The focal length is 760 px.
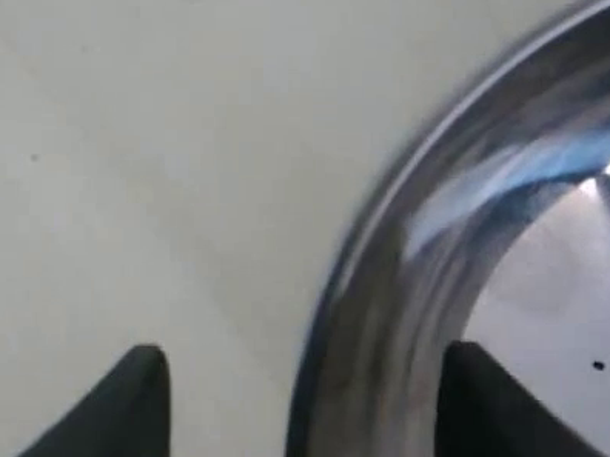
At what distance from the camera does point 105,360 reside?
159 mm

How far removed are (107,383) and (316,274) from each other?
0.064 meters

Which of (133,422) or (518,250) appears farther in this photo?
(518,250)

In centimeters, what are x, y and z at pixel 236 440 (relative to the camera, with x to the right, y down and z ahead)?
(-1.4, 4.4, 16.0)

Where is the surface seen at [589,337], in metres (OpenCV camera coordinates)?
(0.057, 0.022, 0.154)

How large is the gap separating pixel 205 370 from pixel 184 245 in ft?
0.086

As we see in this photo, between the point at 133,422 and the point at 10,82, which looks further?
the point at 10,82

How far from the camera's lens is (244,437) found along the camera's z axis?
16.0 centimetres

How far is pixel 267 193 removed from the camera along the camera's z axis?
155 mm

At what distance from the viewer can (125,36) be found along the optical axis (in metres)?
0.154

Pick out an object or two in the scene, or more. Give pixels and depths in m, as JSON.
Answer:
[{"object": "smooth steel bowl", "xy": [559, 320], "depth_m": 0.154}]

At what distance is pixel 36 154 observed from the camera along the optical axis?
15.7 cm

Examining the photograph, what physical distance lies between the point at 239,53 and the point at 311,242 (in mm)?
41

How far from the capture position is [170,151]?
15.5 cm

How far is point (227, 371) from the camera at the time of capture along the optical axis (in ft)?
0.520

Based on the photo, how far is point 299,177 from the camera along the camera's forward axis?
155 mm

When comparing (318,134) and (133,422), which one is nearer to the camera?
(133,422)

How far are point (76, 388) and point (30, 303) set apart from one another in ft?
0.065
